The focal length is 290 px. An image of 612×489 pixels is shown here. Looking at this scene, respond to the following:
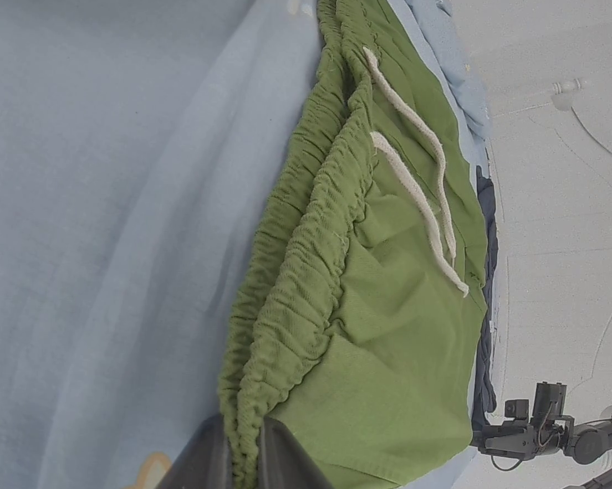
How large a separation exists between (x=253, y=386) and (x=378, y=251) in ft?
0.280

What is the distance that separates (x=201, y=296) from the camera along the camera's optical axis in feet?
0.272

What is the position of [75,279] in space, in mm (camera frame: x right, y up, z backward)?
(-54, -8, -54)

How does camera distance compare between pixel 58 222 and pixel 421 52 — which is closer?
pixel 58 222

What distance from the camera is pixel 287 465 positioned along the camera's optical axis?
59mm

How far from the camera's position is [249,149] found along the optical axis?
10.7cm

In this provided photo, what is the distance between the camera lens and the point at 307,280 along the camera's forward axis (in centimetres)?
9.6

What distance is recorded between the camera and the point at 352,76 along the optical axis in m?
0.149

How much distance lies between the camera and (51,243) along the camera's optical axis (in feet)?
0.166

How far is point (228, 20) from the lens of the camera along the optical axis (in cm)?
10.4

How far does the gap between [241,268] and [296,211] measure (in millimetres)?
30

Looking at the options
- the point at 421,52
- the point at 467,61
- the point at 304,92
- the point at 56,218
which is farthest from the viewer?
the point at 467,61

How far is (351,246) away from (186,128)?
0.247 feet

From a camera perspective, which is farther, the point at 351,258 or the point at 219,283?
the point at 351,258

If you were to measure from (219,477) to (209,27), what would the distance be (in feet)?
0.494

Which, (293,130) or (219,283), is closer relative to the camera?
(219,283)

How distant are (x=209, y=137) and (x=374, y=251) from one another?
0.283ft

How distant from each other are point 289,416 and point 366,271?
65mm

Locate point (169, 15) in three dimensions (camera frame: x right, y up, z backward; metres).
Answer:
(-0.045, 0.087, -0.083)

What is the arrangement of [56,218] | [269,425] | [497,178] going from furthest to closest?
[497,178]
[269,425]
[56,218]

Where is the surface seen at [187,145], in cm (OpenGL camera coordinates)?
(-3.7, 3.2, -8.4)

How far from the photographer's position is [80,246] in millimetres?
56

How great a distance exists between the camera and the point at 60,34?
2.09 inches
